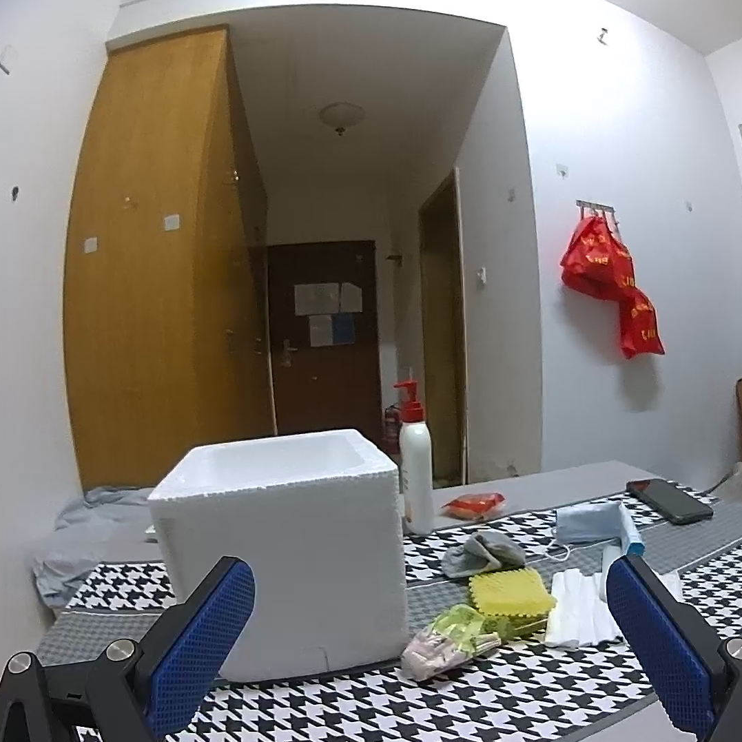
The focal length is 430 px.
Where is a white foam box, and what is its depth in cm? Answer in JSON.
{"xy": [306, 507], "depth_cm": 26.9}
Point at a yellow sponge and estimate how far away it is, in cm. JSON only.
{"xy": [531, 597], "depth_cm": 35.5}
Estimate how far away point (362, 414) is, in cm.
405.9
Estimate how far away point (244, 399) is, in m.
2.358
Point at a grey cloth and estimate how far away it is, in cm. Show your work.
Position in the image: (489, 550)
Edge pixels: (442, 559), (518, 545)
Span in the image = √((518 − 442)² + (559 − 545)²) = 77 px
Physical span ≈ 8.4 cm
Depth = focal length × physical span ÷ span in the image = 430 × 8.4 ÷ 77 = 46.9 cm
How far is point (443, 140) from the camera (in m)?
2.239
